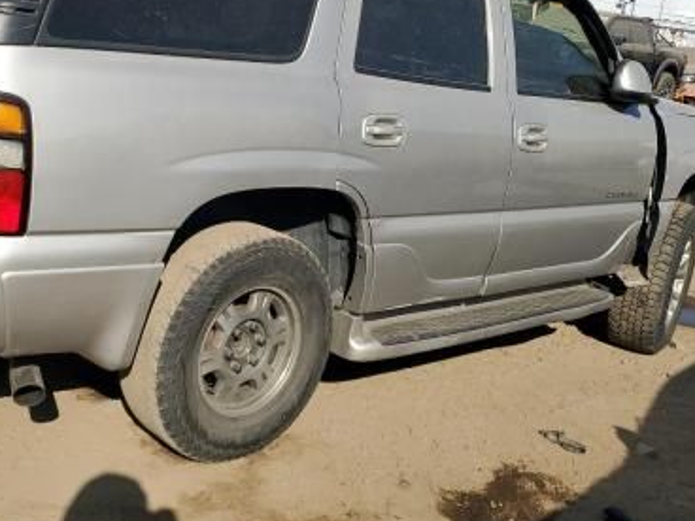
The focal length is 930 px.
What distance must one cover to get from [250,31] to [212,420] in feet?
4.64

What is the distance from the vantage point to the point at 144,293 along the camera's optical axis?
3032mm

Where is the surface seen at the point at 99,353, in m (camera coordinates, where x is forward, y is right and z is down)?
(3.04, -0.82, 0.31)

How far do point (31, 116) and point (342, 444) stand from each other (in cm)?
198

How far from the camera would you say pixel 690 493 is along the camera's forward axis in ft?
13.3

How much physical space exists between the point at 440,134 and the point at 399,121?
0.25 m

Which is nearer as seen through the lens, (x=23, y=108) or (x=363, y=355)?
(x=23, y=108)

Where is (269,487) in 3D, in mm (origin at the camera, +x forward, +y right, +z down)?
(3482, -293, 841)

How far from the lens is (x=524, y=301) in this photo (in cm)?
472

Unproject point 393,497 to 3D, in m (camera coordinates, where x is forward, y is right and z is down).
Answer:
(3.59, 0.17, 0.89)

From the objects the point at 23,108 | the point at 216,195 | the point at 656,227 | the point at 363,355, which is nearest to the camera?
the point at 23,108

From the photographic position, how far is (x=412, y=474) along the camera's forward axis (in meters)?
3.79

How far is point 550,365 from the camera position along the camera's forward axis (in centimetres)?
537

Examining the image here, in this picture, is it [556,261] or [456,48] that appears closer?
[456,48]

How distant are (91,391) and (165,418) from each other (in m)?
0.88

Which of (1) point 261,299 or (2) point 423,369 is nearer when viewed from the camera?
(1) point 261,299

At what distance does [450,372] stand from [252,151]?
2190 millimetres

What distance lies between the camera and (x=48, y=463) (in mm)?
3357

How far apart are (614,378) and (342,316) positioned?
2131 millimetres

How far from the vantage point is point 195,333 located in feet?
10.5

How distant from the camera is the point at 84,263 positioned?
2817 mm

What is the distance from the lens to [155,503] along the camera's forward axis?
324 cm

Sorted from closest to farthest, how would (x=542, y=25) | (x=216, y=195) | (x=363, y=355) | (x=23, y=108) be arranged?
(x=23, y=108) → (x=216, y=195) → (x=363, y=355) → (x=542, y=25)
